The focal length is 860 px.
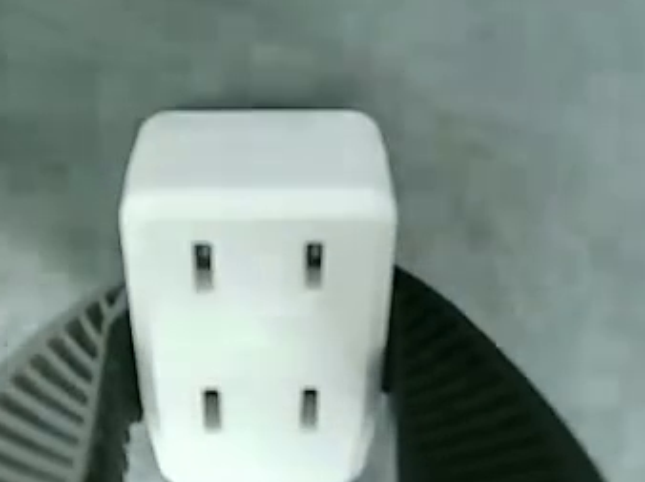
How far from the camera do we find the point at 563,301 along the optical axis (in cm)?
13.9

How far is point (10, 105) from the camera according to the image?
10.2cm

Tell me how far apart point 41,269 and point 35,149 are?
0.069 ft

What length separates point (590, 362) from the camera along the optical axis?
0.149m

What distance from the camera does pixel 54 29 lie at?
0.316 feet

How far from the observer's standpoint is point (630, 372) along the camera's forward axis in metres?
0.152

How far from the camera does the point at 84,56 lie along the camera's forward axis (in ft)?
0.326

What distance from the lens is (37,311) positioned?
12.6 centimetres

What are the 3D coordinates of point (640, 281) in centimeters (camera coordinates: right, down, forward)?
(4.9, 0.6, 13.7)

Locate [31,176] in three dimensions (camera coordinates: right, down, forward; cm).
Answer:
(-3.7, -0.8, 10.9)

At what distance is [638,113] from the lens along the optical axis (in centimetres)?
11.6
